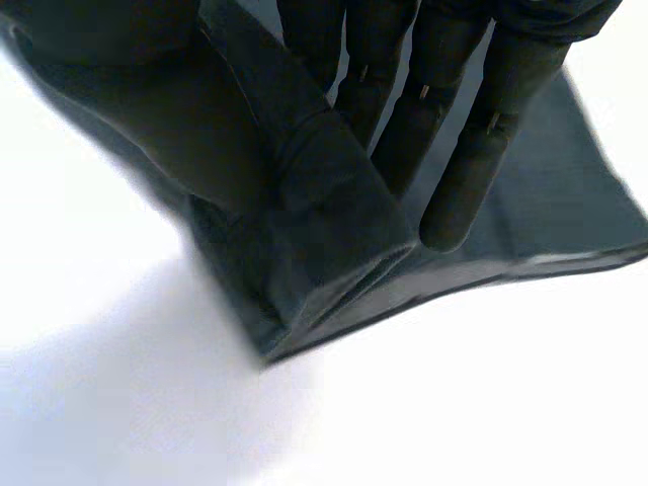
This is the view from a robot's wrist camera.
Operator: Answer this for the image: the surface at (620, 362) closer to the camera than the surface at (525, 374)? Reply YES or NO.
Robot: NO
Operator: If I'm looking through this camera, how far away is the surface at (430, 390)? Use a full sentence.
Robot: The z-distance from the camera to the surface at (430, 390) is 0.206 m.
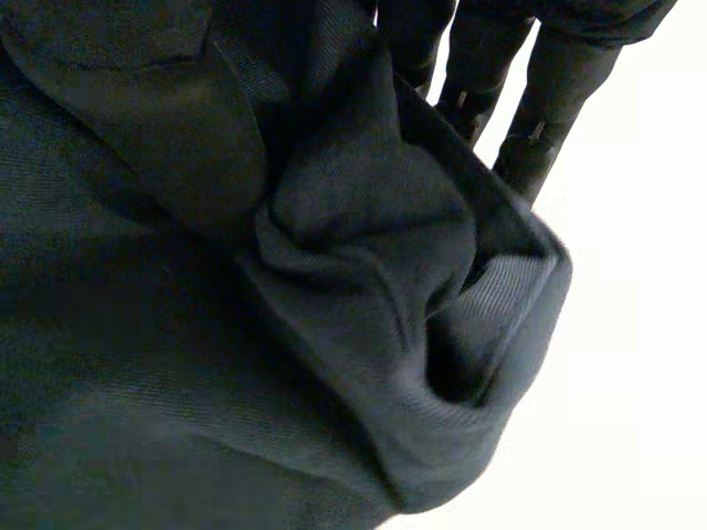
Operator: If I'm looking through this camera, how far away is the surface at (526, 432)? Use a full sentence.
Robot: The z-distance from the camera to the surface at (526, 432) is 0.499 m.
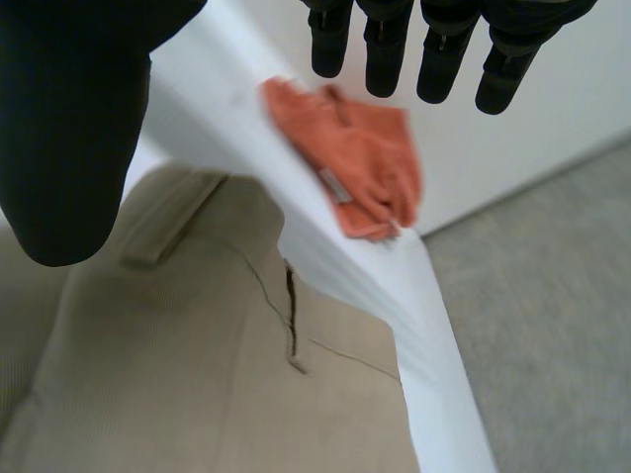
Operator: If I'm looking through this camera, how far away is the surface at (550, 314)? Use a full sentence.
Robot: The z-distance from the camera to the surface at (550, 314) is 0.648 m.
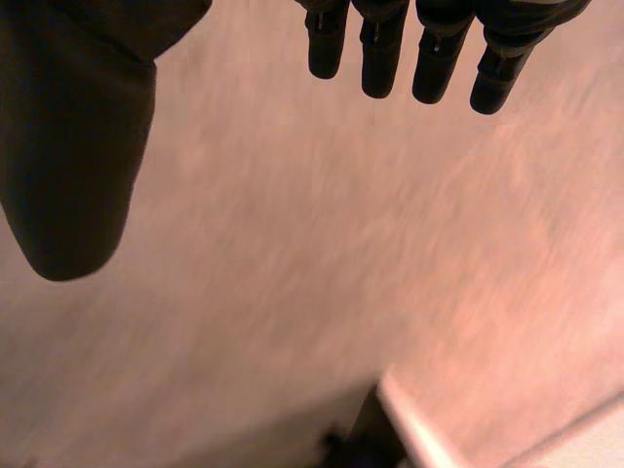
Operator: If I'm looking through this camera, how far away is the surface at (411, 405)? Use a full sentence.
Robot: The z-distance from the camera to the surface at (411, 405) is 1.189 m.
